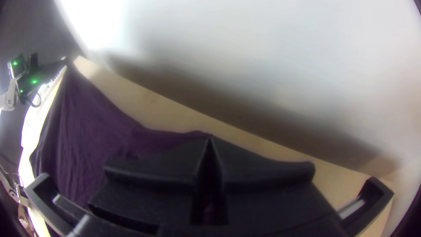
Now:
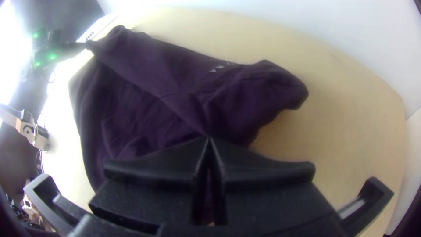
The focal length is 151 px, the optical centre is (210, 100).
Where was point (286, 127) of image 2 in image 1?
out of view
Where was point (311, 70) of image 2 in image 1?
hidden
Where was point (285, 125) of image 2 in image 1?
out of view
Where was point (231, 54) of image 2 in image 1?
hidden
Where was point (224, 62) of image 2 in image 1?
hidden
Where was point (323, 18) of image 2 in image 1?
[308, 92]
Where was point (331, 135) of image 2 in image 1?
out of view
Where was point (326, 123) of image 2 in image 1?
out of view
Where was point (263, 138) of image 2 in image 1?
out of view
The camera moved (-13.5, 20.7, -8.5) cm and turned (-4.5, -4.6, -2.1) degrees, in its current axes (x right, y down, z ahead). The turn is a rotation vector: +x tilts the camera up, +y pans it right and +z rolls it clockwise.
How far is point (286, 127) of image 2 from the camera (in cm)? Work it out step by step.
Match in image 1: out of view, so can't triangulate
Estimated depth ~ 19.9 cm
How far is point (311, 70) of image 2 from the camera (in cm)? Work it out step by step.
Match in image 1: hidden, so can't triangulate
Estimated depth ~ 24.0 cm
